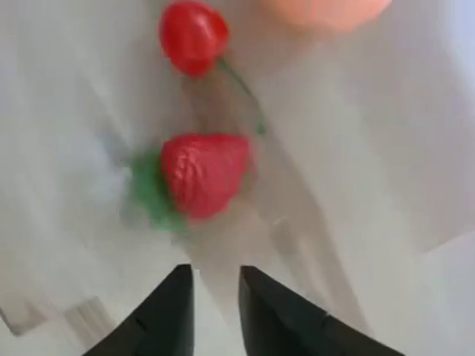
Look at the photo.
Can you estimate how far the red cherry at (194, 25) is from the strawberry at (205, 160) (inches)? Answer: 1.8 inches
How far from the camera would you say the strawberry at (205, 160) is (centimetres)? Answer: 14.2 centimetres
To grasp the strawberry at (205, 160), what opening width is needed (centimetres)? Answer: 3.1 centimetres
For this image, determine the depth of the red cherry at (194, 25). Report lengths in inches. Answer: 5.4 inches
